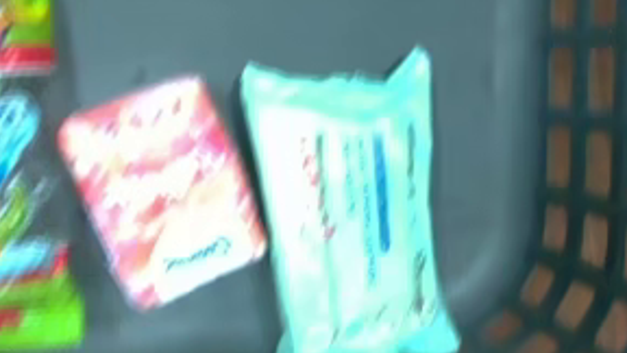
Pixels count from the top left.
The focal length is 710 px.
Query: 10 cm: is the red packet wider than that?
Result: no
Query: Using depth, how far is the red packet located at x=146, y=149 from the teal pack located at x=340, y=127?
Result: 7.3 cm
